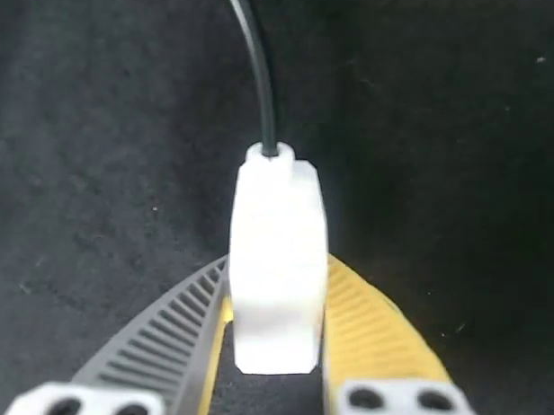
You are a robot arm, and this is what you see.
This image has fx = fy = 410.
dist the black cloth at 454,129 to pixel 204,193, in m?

0.070 m

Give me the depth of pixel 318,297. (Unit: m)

0.098 m

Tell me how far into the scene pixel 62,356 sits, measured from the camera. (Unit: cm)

13.8 cm

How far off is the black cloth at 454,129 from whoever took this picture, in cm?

11.0 cm

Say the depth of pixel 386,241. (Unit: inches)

4.8 in

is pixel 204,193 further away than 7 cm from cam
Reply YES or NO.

YES

